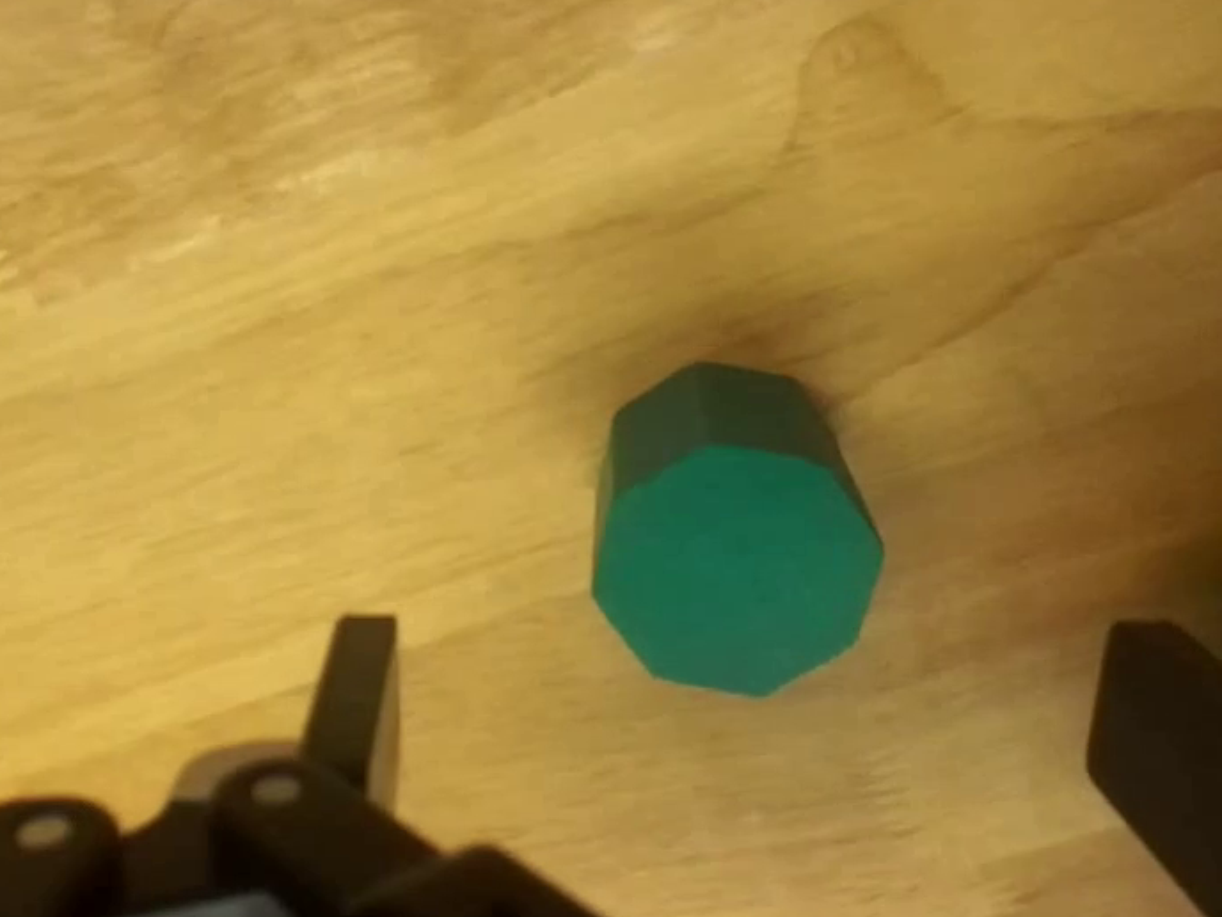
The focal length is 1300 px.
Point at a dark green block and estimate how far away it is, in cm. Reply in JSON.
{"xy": [741, 553], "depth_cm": 18.0}
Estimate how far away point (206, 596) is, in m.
0.234
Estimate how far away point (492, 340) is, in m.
0.211
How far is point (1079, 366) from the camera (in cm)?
20.5
